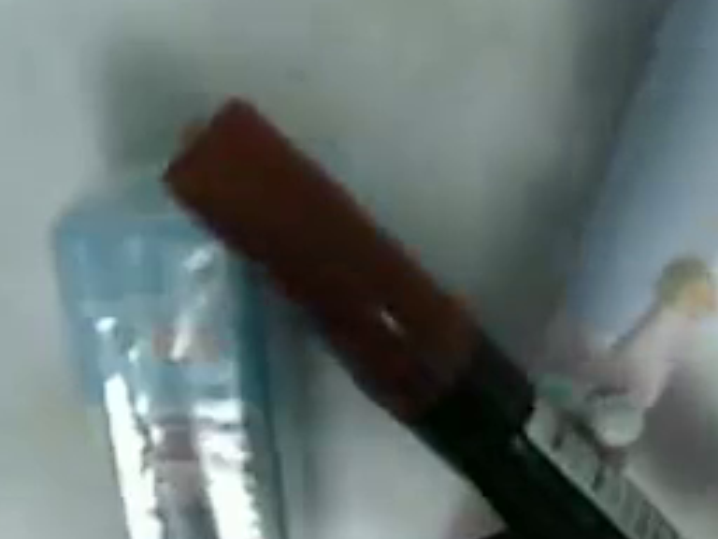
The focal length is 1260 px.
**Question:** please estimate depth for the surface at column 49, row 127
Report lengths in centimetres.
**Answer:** Somewhere near 13.4cm.

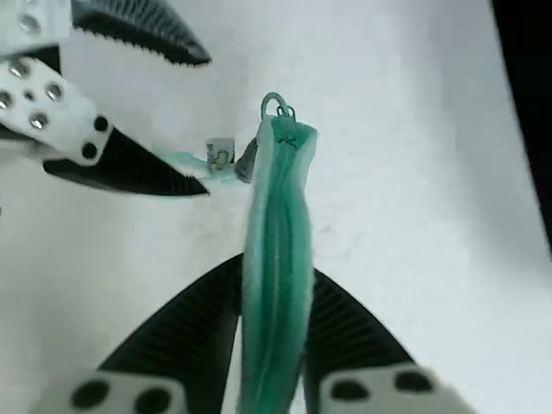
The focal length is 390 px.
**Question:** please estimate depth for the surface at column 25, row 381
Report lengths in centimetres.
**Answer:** Somewhere near 26.2cm.

